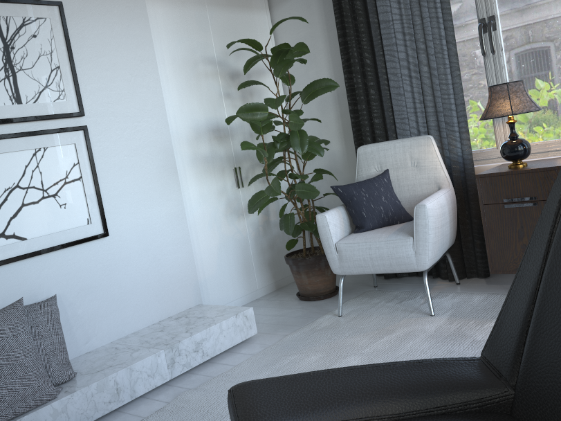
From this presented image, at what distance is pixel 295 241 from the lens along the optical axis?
3633 millimetres

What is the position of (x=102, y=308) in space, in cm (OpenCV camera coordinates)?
(-82, 45, 281)

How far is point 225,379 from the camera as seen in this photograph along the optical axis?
2527 millimetres

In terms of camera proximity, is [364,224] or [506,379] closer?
[506,379]

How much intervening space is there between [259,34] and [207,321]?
199cm

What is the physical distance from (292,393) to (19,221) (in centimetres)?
170

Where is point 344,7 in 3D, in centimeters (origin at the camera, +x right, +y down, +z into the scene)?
(37, -117, 355)

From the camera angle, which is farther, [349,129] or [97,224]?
[349,129]

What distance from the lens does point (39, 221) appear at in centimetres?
257

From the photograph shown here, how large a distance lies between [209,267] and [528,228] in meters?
1.68

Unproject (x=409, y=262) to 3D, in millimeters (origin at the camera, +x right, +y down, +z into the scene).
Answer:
(603, 245, 2918)

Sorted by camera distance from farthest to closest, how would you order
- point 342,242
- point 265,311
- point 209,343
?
point 265,311 > point 342,242 > point 209,343

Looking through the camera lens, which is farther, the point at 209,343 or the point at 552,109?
the point at 552,109

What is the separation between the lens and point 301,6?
391 cm

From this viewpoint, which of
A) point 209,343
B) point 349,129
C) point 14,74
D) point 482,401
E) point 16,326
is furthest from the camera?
point 349,129

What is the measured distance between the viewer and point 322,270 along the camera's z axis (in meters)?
3.49

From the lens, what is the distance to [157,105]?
313 centimetres

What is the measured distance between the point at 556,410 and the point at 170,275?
2.29 metres

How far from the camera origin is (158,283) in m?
3.07

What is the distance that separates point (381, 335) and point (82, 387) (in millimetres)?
1280

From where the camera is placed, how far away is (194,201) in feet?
11.2

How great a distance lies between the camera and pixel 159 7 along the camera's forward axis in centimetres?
332

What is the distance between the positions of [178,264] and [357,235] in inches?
36.7
